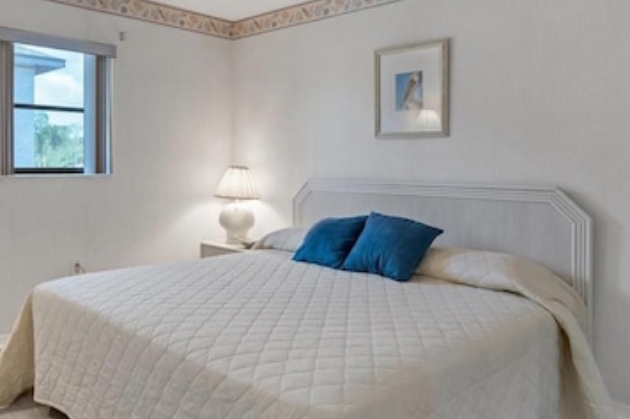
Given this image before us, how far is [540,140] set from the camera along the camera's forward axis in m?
3.18

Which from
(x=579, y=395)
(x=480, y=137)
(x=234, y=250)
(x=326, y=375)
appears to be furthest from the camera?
(x=234, y=250)

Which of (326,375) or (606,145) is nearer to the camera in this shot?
(326,375)

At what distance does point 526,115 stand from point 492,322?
1387 millimetres

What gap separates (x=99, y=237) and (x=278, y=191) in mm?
1437

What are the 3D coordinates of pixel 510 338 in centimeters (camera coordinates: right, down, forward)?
(74, 50, 229)

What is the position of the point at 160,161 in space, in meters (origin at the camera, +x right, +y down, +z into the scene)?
(-1.23, -0.38, 4.24)

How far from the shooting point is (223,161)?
4.74 m

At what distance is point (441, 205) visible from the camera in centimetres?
352

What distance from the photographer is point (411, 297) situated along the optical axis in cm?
264

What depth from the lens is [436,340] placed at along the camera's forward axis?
2.07 m

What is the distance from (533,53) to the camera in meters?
3.18

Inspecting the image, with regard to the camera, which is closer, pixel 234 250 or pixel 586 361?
pixel 586 361

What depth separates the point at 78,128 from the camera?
383cm

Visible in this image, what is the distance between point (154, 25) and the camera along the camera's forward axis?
161 inches

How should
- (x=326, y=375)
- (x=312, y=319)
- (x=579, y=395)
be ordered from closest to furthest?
(x=326, y=375)
(x=312, y=319)
(x=579, y=395)

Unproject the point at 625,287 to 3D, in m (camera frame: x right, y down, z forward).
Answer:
(1.51, 0.37, 2.97)

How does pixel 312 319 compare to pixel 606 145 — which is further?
pixel 606 145

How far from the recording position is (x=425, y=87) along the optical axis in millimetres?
3576

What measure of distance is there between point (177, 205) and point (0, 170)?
1.43 meters

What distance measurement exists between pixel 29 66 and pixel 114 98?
0.62 metres

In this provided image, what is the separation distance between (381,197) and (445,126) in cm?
62

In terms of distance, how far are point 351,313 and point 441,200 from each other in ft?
4.59
